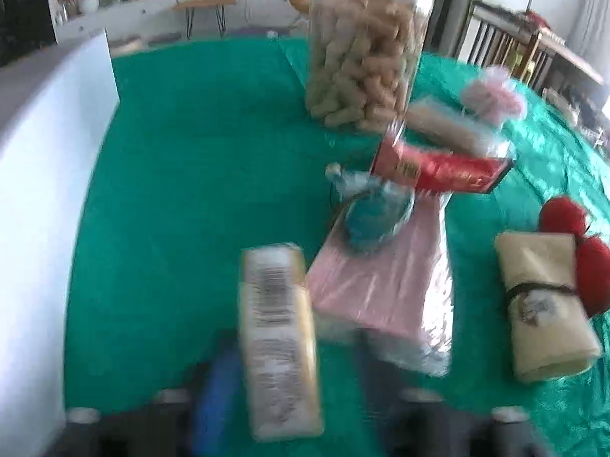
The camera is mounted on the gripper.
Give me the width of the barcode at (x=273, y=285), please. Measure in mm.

14

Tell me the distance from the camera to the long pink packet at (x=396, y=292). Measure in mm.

175

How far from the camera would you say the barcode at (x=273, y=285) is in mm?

125

